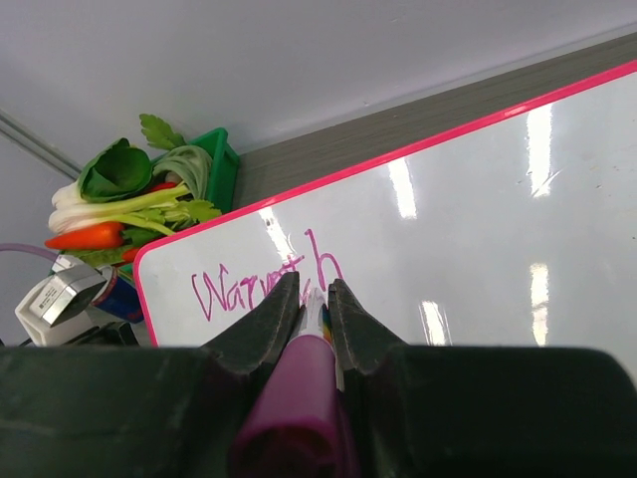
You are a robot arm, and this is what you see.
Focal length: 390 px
- Tell which is farther away: the smooth magenta marker at (297, 399) or the surface at (337, 312).
- The surface at (337, 312)
- distance camera the surface at (332, 382)
- 7.3 cm
- Which has more distance from the camera: the surface at (127, 429) or the surface at (15, 63)?
- The surface at (15, 63)
